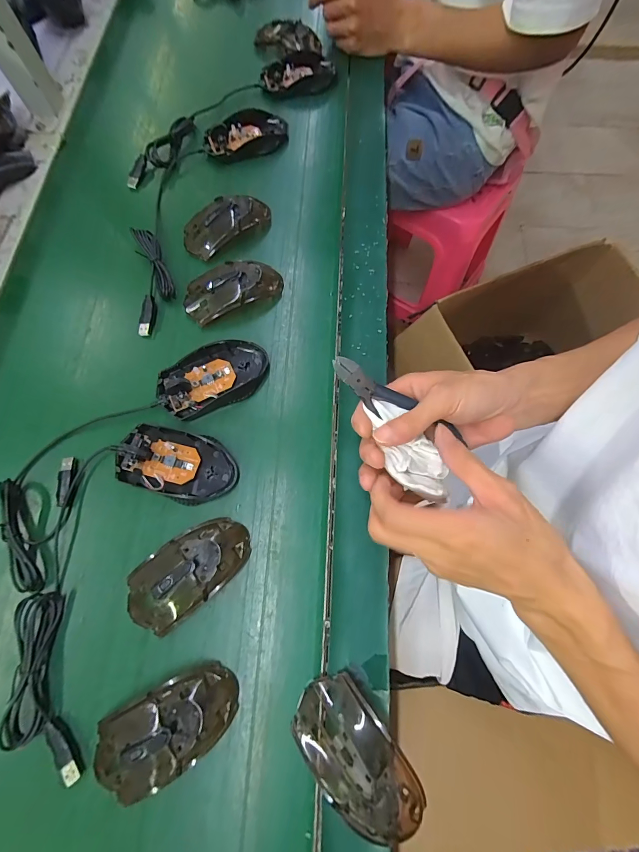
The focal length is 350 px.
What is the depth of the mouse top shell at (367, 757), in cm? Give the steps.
Endpoints: (310, 681), (403, 842)
True span ≈ 13.6 cm
Span in pixels = √((403 - 310)² + (842 - 681)²) = 186 px
Depth = focal length × true span / span in pixels = 350 × 13.6 / 186 = 25.6 cm
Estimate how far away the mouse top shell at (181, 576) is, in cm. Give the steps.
Endpoints: (130, 618), (244, 526)
True span ≈ 12.5 cm
Span in pixels = √((244 - 130)² + (618 - 526)²) = 146 px
Depth = focal length × true span / span in pixels = 350 × 12.5 / 146 = 30.0 cm
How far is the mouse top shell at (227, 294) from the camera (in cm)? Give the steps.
Endpoints: (184, 310), (280, 274)
True span ≈ 11.4 cm
Span in pixels = √((280 - 184)² + (310 - 274)²) = 103 px
Depth = focal length × true span / span in pixels = 350 × 11.4 / 103 = 38.7 cm
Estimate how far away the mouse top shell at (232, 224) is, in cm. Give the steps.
Endpoints: (185, 248), (266, 204)
True span ≈ 11.0 cm
Span in pixels = √((266 - 185)² + (248 - 204)²) = 92 px
Depth = focal length × true span / span in pixels = 350 × 11.0 / 92 = 41.8 cm
